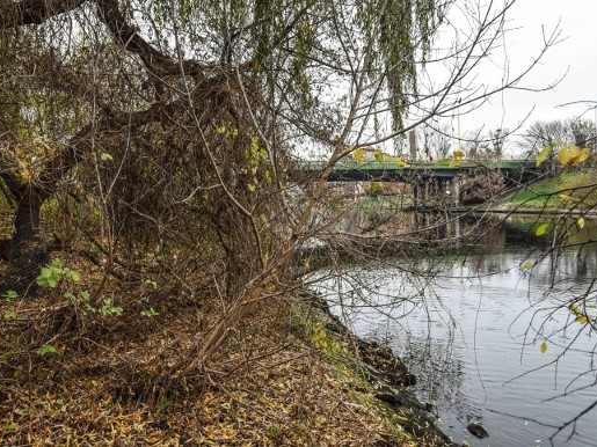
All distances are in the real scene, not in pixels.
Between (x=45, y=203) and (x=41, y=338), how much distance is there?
8.88ft

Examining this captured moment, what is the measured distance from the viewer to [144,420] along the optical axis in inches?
183

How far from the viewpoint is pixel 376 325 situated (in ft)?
36.9

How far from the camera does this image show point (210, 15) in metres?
6.08

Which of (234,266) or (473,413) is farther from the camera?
(473,413)

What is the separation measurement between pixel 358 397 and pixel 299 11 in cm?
391

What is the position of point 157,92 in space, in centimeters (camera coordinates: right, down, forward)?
(-145, -135, 604)

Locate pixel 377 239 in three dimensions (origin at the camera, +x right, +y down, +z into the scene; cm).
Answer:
(65, 13, 478)

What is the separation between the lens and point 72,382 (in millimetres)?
4817

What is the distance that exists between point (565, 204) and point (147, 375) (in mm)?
3750

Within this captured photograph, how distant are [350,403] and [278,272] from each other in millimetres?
1628

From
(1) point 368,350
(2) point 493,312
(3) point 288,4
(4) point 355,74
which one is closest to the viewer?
(4) point 355,74

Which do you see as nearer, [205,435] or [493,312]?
[205,435]

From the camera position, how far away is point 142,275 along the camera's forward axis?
6.08 metres

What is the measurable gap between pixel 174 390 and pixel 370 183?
2.68m

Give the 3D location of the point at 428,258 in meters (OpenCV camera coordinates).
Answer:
(1.94, 0.53, 8.68)

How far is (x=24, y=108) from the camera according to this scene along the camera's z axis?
6.22 metres

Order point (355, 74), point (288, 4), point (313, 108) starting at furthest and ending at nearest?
point (313, 108) → point (288, 4) → point (355, 74)

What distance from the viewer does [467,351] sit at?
392 inches

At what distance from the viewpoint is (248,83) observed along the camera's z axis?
5.79 m

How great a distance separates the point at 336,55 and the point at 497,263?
1170 centimetres

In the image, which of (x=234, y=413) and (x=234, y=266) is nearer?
(x=234, y=413)

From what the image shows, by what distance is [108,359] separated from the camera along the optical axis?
517cm
